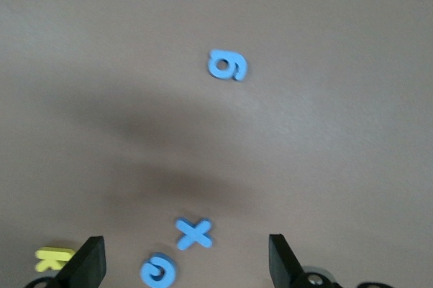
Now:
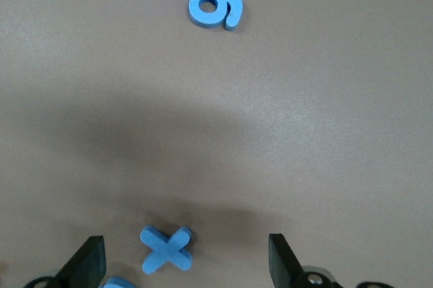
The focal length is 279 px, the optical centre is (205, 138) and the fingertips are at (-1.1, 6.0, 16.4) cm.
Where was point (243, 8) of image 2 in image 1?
[247, 67]
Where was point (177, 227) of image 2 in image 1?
[201, 218]
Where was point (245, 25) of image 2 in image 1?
[249, 78]
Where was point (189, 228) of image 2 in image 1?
[209, 218]
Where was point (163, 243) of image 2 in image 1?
[191, 229]
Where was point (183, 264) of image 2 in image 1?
[206, 243]
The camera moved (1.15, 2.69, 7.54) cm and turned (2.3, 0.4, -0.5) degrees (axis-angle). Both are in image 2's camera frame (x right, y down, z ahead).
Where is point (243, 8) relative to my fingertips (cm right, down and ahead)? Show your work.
Match in image 1: (247, 67)
Lens distortion: small
Corrected for the turn = (247, 67) rotated by (-2.3, -0.4, 0.5) degrees = (245, 79)
Parallax in y = 79 - 8 = 71 px
Pixels from centre = 79 - 138 = -59 px
Depth = (focal length * move down - pixels from centre * move ahead) / parallax = (279 * 2.69 - (-59) * 7.54) / 71 = (750.51 - (-444.86)) / 71 = 1195.37 / 71 = 16.8 cm
Right of the camera = (x - centre x) * depth / focal length = (243 - 205) * 16.8 / 279 = 2.3 cm
Down from the camera = (y - centre y) * depth / focal length = (8 - 138) * 16.8 / 279 = -7.8 cm
Offset = (right, down, depth) - fingertips = (2.3, -7.8, 16.8) - (-1.1, 6.0, 16.4) = (3.4, -13.8, 0.4) cm
Between the fingers? no
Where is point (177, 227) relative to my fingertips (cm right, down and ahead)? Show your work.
Match in image 1: (201, 218)
Lens distortion: small
Corrected for the turn = (201, 218) rotated by (-2.3, -0.4, 0.5) degrees = (198, 230)
Parallax in x = 198 - 177 = 21 px
Pixels from centre = 198 - 205 = -7 px
Depth = (focal length * move right - pixels from centre * move ahead) / parallax = (279 * 1.15 - (-7) * 7.54) / 21 = (320.85 - (-52.78)) / 21 = 373.63 / 21 = 17.8 cm
Right of the camera = (x - centre x) * depth / focal length = (177 - 205) * 17.8 / 279 = -1.8 cm
Down from the camera = (y - centre y) * depth / focal length = (227 - 138) * 17.8 / 279 = 5.7 cm
Offset = (right, down, depth) - fingertips = (-1.8, 5.7, 17.8) - (-1.1, 6.0, 16.4) = (-0.7, -0.3, 1.4) cm
Between the fingers? maybe
